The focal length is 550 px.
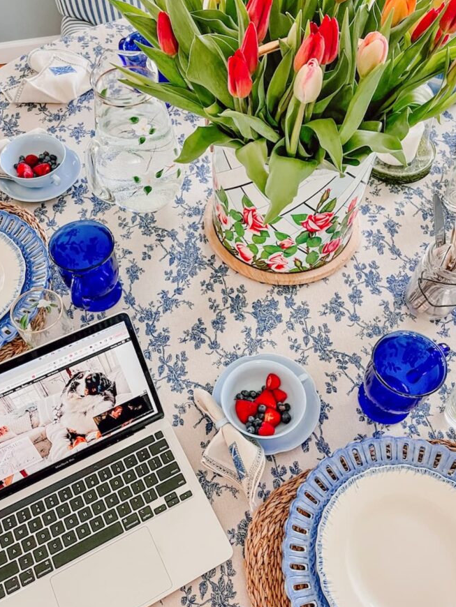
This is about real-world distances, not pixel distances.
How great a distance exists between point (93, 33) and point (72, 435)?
982mm

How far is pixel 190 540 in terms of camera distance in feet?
2.36

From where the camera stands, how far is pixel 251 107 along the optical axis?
2.20 feet

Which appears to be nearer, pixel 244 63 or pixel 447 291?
pixel 244 63

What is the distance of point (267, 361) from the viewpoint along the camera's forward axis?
2.63 feet

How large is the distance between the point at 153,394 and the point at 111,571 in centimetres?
23

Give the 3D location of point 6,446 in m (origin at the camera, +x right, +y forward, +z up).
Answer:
(-0.28, 0.69, -0.18)

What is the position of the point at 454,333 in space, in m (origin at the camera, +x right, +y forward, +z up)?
(0.37, 0.90, -0.05)

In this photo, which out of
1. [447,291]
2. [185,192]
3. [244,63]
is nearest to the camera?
[244,63]

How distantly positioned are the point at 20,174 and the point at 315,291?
1.89 feet

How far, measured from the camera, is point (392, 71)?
2.29ft

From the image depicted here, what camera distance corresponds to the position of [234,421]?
2.54 feet

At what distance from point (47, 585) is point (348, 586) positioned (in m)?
0.38

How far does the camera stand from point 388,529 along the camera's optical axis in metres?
0.68

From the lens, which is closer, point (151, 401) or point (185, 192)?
point (151, 401)

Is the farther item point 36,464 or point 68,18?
point 68,18

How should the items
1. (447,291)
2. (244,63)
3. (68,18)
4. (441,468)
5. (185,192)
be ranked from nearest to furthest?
(244,63), (441,468), (447,291), (185,192), (68,18)

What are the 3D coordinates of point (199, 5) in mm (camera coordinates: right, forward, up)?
(-38, 743, 397)

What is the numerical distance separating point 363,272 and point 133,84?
506 mm

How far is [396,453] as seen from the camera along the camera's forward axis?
0.73 m

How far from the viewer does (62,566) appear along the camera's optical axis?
0.70m

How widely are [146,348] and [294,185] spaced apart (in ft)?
1.31

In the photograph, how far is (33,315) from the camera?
0.82 metres
